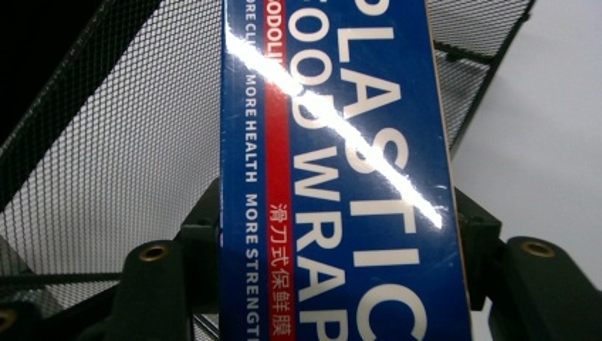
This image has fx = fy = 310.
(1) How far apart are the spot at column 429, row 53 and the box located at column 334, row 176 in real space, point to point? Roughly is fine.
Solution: 4 centimeters
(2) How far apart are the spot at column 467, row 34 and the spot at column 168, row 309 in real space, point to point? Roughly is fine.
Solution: 26 centimeters
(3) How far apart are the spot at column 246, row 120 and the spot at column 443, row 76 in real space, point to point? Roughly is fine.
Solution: 23 centimeters
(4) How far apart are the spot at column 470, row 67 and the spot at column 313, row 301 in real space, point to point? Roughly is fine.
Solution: 26 centimeters
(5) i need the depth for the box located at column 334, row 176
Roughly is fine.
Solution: 7 centimeters
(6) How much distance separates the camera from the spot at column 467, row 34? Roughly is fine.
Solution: 23 centimeters
